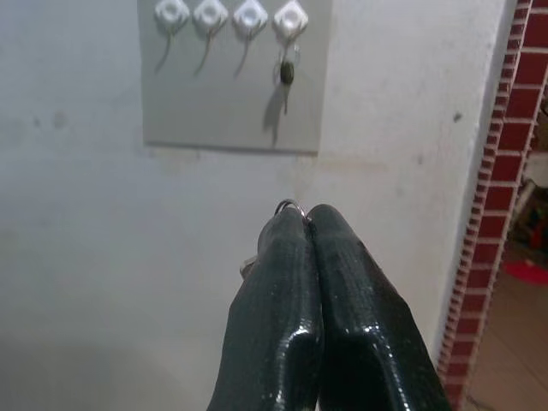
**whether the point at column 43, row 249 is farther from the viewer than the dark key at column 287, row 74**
Yes.

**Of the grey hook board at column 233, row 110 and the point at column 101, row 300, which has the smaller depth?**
The grey hook board at column 233, row 110.

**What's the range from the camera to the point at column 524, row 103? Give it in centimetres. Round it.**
Roughly 54 cm.

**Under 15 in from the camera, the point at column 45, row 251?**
No.

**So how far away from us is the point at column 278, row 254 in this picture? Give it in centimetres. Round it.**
Roughly 7 cm.

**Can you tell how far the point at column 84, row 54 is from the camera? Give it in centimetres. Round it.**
Roughly 54 cm.

